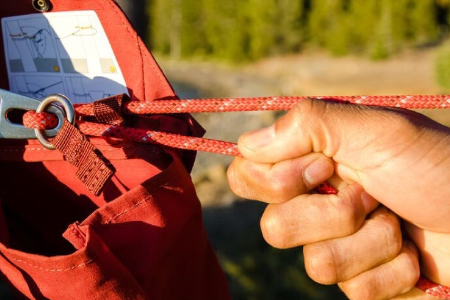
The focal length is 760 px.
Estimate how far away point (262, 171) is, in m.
0.474
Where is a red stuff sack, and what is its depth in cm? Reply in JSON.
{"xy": [113, 236], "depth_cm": 45.8}
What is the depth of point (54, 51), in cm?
50.0
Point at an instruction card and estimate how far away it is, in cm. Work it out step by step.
Pixel: (61, 57)
Edges: (2, 36), (123, 77)
Size in pixels = √((123 − 2)² + (77 − 36)²) = 128 px
True size ≈ 8.4 cm
Distance from the camera = focal length × true size / size in pixels = 760 × 8.4 / 128 = 49.9 cm
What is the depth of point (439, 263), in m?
0.510
